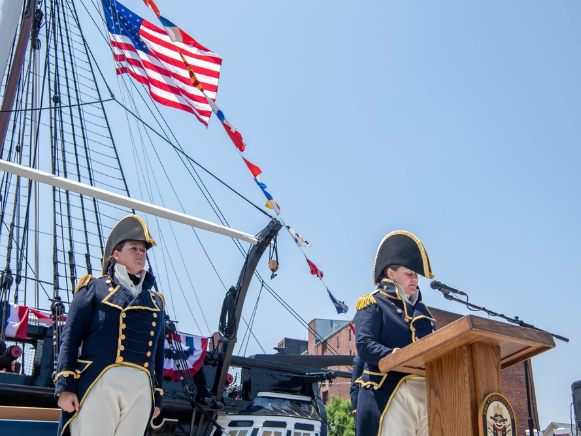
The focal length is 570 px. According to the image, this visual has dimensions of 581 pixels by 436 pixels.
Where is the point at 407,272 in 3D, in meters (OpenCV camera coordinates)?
(0.65, 0.31, 3.18)

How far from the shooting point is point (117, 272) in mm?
3520

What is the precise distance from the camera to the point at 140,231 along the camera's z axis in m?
3.58

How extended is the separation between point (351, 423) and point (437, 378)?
1038 inches

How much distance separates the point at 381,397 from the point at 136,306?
5.07ft

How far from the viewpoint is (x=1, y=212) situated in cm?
908

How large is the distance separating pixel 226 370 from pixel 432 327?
3.99 metres

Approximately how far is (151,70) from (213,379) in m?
4.00

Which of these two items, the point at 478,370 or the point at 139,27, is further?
the point at 139,27

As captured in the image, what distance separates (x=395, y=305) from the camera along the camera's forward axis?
3.10m

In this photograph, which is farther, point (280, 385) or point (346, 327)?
point (346, 327)

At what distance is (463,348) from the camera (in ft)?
7.23

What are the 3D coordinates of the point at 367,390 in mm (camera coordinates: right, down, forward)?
(389, 870, 2881)

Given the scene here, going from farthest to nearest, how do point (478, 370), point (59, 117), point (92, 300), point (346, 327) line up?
1. point (346, 327)
2. point (59, 117)
3. point (92, 300)
4. point (478, 370)

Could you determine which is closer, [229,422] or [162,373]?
[162,373]

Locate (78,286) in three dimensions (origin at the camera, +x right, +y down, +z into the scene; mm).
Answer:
(-1281, 415, 3485)

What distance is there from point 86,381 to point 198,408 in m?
3.44

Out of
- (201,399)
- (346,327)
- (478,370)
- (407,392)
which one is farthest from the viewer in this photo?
(346,327)

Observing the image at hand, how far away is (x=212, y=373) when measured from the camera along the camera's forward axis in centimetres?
723

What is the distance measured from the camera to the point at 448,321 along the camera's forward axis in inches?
1207

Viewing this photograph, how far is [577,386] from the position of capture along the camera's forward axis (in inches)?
264

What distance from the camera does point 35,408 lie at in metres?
3.81

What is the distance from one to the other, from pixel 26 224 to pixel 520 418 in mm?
28957
